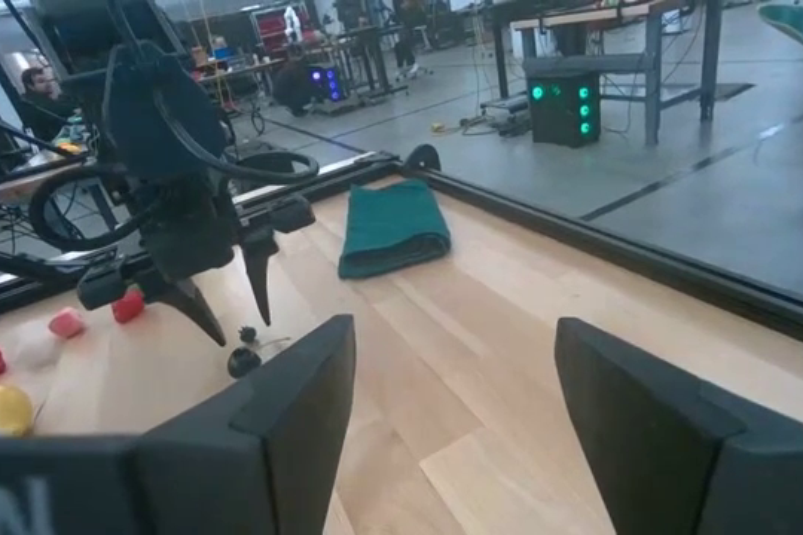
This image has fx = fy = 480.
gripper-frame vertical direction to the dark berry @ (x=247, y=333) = down
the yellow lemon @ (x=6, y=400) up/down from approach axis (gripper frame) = 17.3 cm down
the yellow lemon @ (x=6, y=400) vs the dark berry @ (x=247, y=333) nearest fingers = the dark berry
